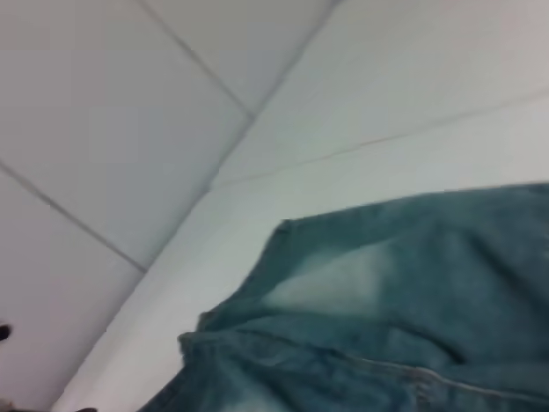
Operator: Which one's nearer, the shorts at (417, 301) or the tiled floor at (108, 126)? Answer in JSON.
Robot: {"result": "shorts"}
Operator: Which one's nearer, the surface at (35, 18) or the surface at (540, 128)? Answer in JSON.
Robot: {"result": "surface at (540, 128)"}
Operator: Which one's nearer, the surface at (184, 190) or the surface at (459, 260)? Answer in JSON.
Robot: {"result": "surface at (459, 260)"}
